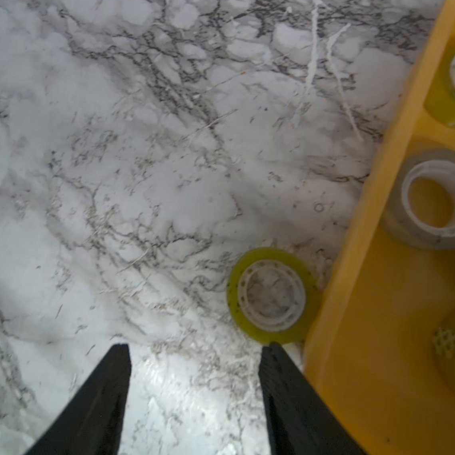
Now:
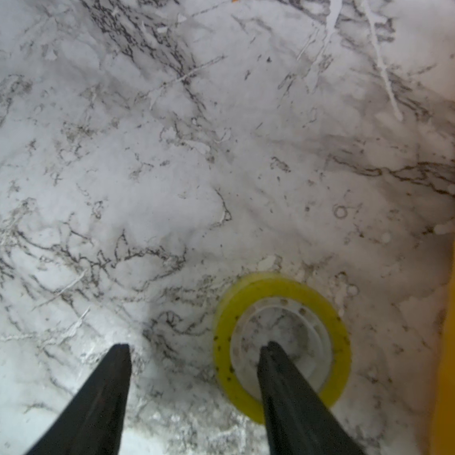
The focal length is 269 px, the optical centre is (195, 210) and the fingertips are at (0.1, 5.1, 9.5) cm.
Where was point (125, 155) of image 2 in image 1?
[173, 175]
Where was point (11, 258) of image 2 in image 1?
[103, 241]
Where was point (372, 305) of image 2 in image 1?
[339, 270]
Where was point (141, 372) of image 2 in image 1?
[183, 315]
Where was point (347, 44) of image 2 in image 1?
[321, 94]
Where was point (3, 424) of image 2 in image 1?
[97, 346]
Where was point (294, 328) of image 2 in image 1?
[287, 288]
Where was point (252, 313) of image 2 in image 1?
[256, 277]
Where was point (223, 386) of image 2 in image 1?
[237, 328]
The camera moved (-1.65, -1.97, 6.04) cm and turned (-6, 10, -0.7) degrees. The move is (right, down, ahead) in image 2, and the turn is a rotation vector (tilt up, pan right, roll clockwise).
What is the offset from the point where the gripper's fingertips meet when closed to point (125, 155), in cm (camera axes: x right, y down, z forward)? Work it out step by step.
In image 1: (173, 175)
Lens distortion: small
With the camera's turn undone = (173, 175) rotated by (6, -10, 0.7) degrees = (124, 144)
Disparity in y = 144 − 155 = -11 px
Pixels from centre = 144 − 210 = -66 px
Depth = (focal length × move down − pixels from centre × move ahead) / disparity = (269 × (-1.97) − (-66) × 6.04) / (-11) = (-529.93 − (-398.64)) / (-11) = -131.29 / (-11) = 11.9 cm
Right of the camera = (x − centre x) × depth / focal length = (125 − 195) × 11.9 / 269 = -3.1 cm
Down from the camera = (y − centre y) × depth / focal length = (155 − 210) × 11.9 / 269 = -2.4 cm
From the fingertips = (right, down, depth) − fingertips = (-3.1, -2.4, 11.9) − (0.1, 5.1, 9.5) = (-3.2, -7.5, 2.4) cm
Between the fingers? no
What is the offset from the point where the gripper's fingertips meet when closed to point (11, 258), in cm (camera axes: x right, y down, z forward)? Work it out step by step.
In image 1: (103, 241)
Lens distortion: small
With the camera's turn undone = (103, 241) rotated by (6, -10, 0.7) degrees = (47, 212)
Disparity in y = 212 − 258 = -46 px
Pixels from centre = 212 − 210 = 2 px
Depth = (focal length × move down − pixels from centre × move ahead) / disparity = (269 × (-1.97) − 2 × 6.04) / (-46) = (-529.93 − 12.08) / (-46) = -542.01 / (-46) = 11.8 cm
Right of the camera = (x − centre x) × depth / focal length = (11 − 195) × 11.8 / 269 = -8.1 cm
Down from the camera = (y − centre y) × depth / focal length = (258 − 210) × 11.8 / 269 = 2.1 cm
From the fingertips = (right, down, depth) − fingertips = (-8.1, 2.1, 11.8) − (0.1, 5.1, 9.5) = (-8.2, -3.0, 2.3) cm
Between the fingers? no
